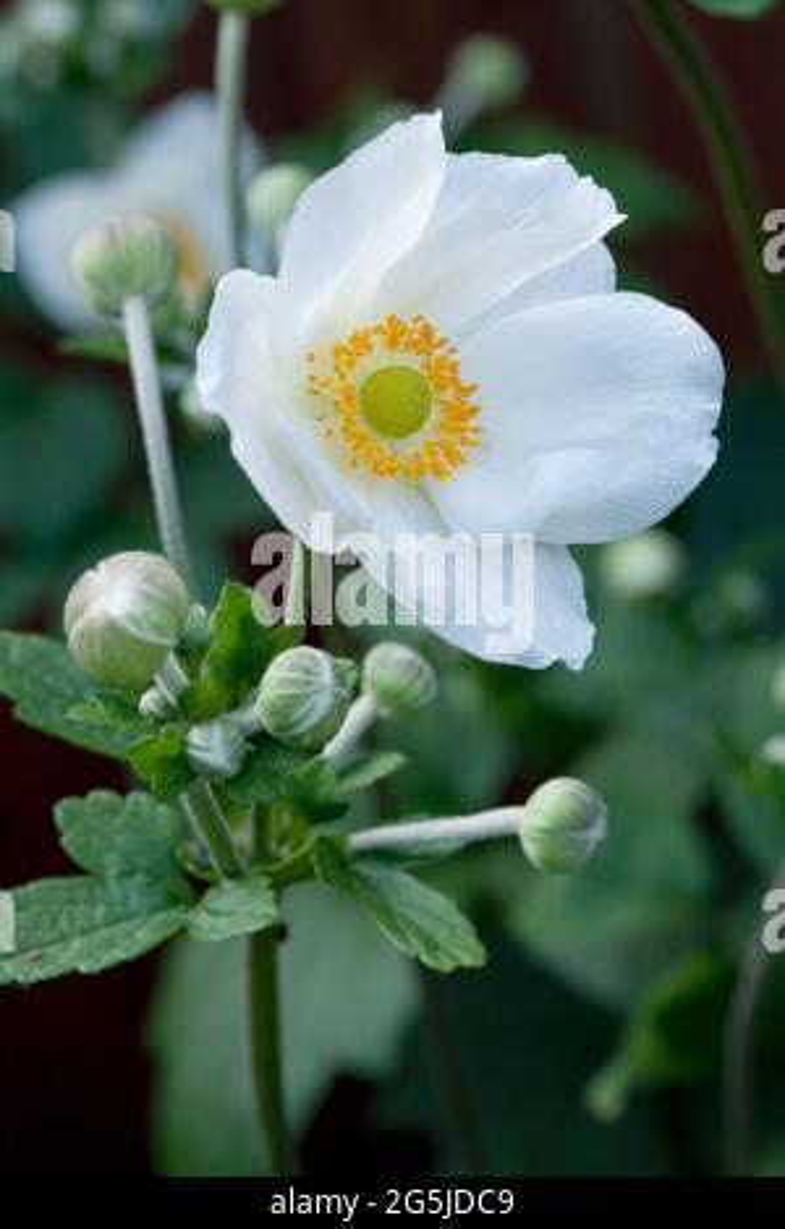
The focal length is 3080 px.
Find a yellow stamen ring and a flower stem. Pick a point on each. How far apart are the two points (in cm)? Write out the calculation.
Yellow stamen ring: at (399, 401), depth ≈ 38.0 cm
Flower stem: at (268, 1039), depth ≈ 39.6 cm
Gap in the image plane ≈ 8.3 cm
Depth gap = 39.6 - 38.0 = 1.6 cm
Straight-line distance = √(gap in the image plane² + depth gap²) = √(8.3² + 1.6²) = 8.5 cm
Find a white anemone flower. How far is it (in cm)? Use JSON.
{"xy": [464, 372], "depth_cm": 37.9}
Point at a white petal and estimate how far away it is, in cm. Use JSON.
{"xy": [587, 419], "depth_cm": 37.0}
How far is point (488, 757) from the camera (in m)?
0.551
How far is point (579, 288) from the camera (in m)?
0.374
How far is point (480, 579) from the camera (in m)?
0.364
